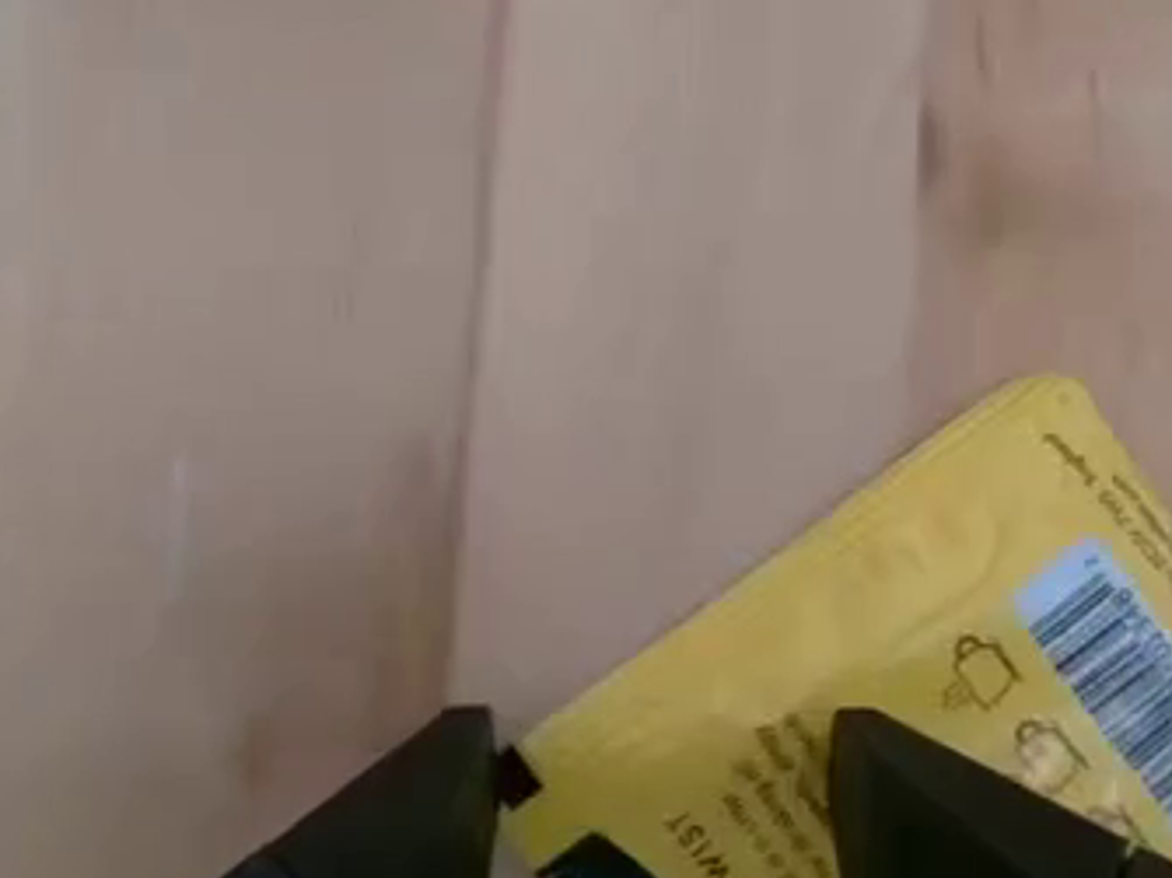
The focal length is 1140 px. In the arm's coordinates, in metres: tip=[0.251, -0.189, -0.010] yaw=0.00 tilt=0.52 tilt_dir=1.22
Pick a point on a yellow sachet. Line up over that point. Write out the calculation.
Yellow sachet: pixel (998, 606)
Going straight down, the gripper lands at: (666, 767)
Error right in the image ~ 0.031 m
Error up in the image ~ 0.015 m
Image right, in the arm's axes = (cos(yaw), sin(yaw)) = (cos(0.00), sin(0.00)) = (1.000, 0.000)
Image up, in the arm's axes = (-sin(yaw), cos(yaw)) = (0.000, 1.000)
Move = error right * image right + error up * image up = 0.031 * (1.000, 0.000) + 0.015 * (0.000, 1.000) = (0.031, 0.015) m
Target = tip + move = (0.251, -0.189) + (0.031, 0.015) = (0.282, -0.174) m
Length of the move = sqrt(0.031**2 + 0.015**2) = 0.034 m
Lined up before the move (within 0.02 m)? 0.034 >= 0.02, so no
